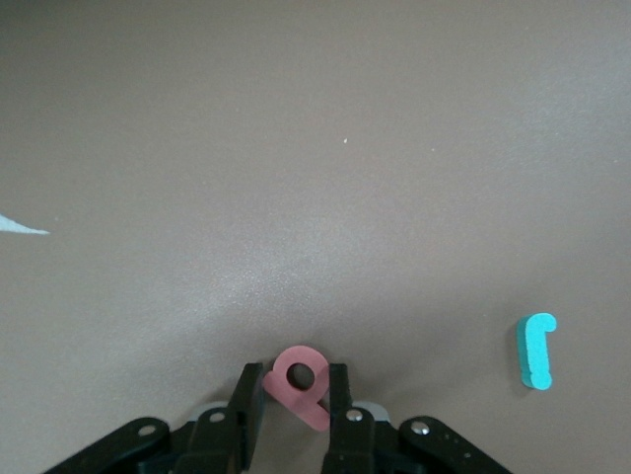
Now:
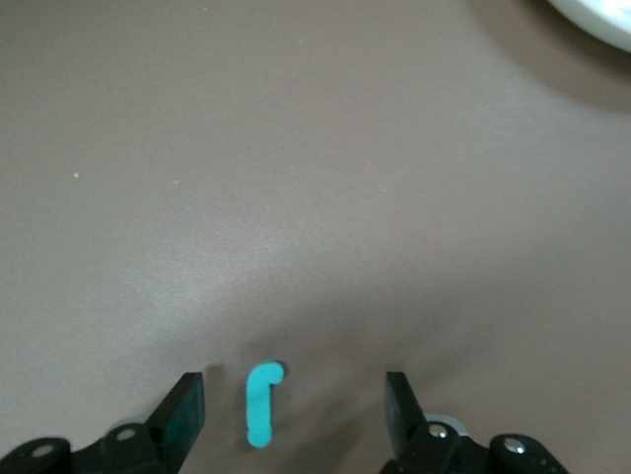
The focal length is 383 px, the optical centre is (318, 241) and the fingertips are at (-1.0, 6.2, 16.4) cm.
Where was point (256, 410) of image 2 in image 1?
[536, 355]
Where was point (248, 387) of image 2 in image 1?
[527, 335]
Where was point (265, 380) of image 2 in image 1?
[541, 328]
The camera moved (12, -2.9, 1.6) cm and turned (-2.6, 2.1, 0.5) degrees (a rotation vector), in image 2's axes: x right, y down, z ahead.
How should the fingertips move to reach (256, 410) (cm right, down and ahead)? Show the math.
Match in image 1: (536, 355)
Lens distortion: small
With the camera's turn undone = (536, 355) rotated by (2.6, -2.1, -0.5) degrees = (516, 333)
Disparity in x = 516 - 256 = 260 px
Pixels from centre = 516 - 318 = 198 px
Depth = (focal length * move right - pixels from centre * move ahead) / disparity = (383 * 12 - 198 * 1.6) / 260 = (4596 - 316.8) / 260 = 4279.2 / 260 = 16.5 cm
Right of the camera = (x - centre x) * depth / focal length = (256 - 318) * 16.5 / 383 = -2.7 cm
Down from the camera = (y - centre y) * depth / focal length = (410 - 241) * 16.5 / 383 = 7.3 cm
Offset = (right, down, depth) - fingertips = (-2.7, 7.3, 16.5) - (-1.0, 6.2, 16.4) = (-1.7, 1.1, 0.1) cm
If I closed now, would that point be between the fingertips? maybe
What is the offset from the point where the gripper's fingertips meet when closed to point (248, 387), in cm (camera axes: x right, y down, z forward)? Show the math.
Match in image 1: (527, 335)
Lens distortion: small
With the camera's turn undone = (527, 335) rotated by (2.6, -2.1, -0.5) degrees = (508, 313)
Disparity in x = 508 - 248 = 260 px
Pixels from centre = 508 - 318 = 190 px
Depth = (focal length * move right - pixels from centre * move ahead) / disparity = (383 * 12 - 190 * 1.6) / 260 = (4596 - 304) / 260 = 4292 / 260 = 16.5 cm
Right of the camera = (x - centre x) * depth / focal length = (248 - 318) * 16.5 / 383 = -3.0 cm
Down from the camera = (y - centre y) * depth / focal length = (387 - 241) * 16.5 / 383 = 6.3 cm
Offset = (right, down, depth) - fingertips = (-3.0, 6.3, 16.5) - (-1.0, 6.2, 16.4) = (-2.0, 0.1, 0.1) cm
If I closed now, would that point be between the fingertips? yes
